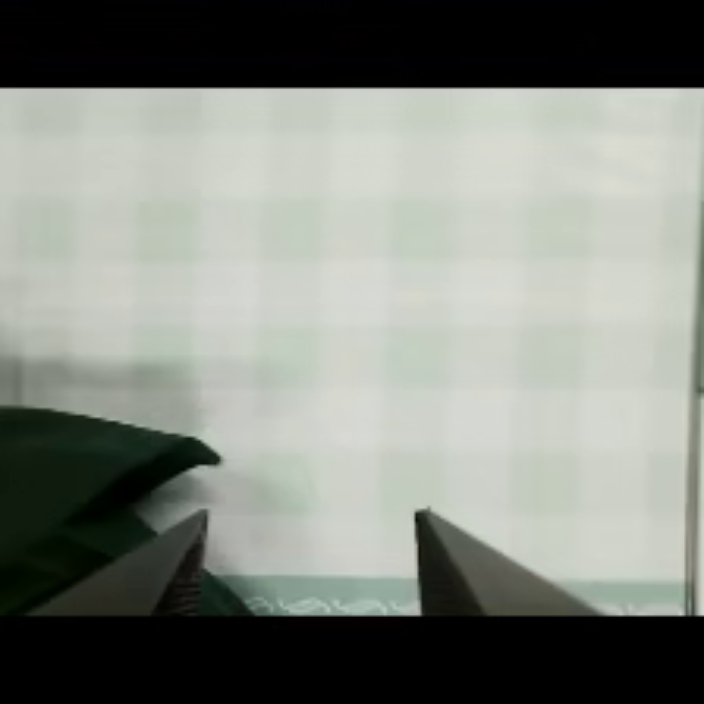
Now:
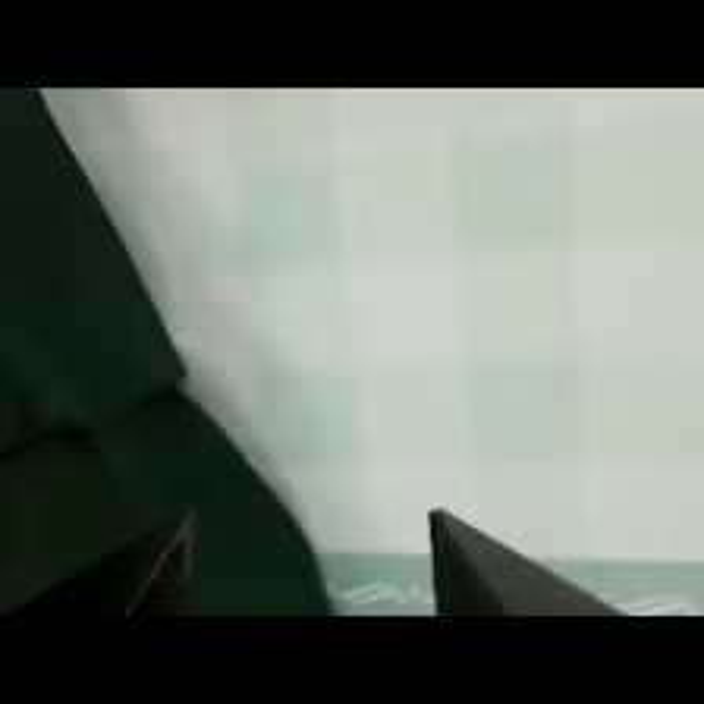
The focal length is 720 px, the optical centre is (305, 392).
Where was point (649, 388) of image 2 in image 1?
[480, 475]
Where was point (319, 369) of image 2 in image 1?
[294, 451]
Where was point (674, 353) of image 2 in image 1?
[493, 457]
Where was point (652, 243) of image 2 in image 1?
[483, 397]
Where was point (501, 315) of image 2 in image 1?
[404, 428]
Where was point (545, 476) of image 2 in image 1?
hidden
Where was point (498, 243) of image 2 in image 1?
[405, 388]
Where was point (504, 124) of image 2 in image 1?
[412, 326]
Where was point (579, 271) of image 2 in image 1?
[447, 408]
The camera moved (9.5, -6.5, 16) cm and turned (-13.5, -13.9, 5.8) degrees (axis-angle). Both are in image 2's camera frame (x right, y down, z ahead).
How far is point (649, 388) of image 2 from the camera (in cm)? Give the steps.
Same point in image 1: (480, 475)
Lens distortion: small
Corrected for the turn = (480, 475) rotated by (13.5, 13.9, -5.8) degrees = (682, 274)
Parallax in y = 274 − 388 = -114 px
Pixels from centre = 274 − 392 = -118 px
Depth = (focal length × move down − pixels from centre × move ahead) ÷ parallax = (720 × (-6.5) − (-118) × 16) ÷ (-114) = (-4680 − (-1888)) ÷ (-114) = -2792 ÷ (-114) = 24.5 cm
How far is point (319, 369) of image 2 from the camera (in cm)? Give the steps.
Same point in image 1: (294, 451)
Lens distortion: small
Corrected for the turn = (294, 451) rotated by (13.5, 13.9, -5.8) degrees = (470, 271)
Parallax in x = 470 − 319 = 151 px
Pixels from centre = 470 − 305 = 165 px
Depth = (focal length × move right − pixels from centre × move ahead) ÷ parallax = (720 × 9.5 − 165 × 16) ÷ 151 = (6840 − 2640) ÷ 151 = 4200 ÷ 151 = 27.8 cm
